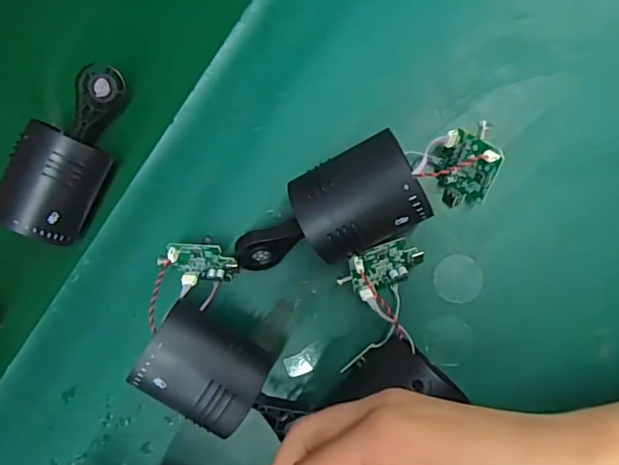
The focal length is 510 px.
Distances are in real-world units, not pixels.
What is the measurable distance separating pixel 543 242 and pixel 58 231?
0.977 feet

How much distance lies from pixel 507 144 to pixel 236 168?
17.1 centimetres

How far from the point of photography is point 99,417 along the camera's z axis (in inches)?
13.22

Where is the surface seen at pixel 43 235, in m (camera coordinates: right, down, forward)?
(-0.163, 0.002, 0.307)

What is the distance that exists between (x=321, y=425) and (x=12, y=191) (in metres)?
0.23

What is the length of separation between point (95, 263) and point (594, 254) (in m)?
0.31

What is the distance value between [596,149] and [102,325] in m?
0.33

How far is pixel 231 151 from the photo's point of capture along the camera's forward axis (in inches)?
13.27

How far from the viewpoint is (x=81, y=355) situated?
1.110ft

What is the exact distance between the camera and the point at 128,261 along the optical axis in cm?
34.0

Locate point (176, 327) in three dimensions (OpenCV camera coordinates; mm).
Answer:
(-74, 52, 282)

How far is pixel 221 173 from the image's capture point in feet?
1.10

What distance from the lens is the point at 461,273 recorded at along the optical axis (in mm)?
319

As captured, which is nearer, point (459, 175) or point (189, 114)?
point (459, 175)

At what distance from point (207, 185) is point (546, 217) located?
0.21 meters

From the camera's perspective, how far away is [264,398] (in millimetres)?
302

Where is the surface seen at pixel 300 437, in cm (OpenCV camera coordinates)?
(-0.5, 9.4, 23.6)

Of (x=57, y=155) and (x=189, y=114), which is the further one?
(x=189, y=114)

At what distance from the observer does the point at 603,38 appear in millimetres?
315

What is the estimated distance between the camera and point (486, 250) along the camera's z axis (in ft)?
1.04
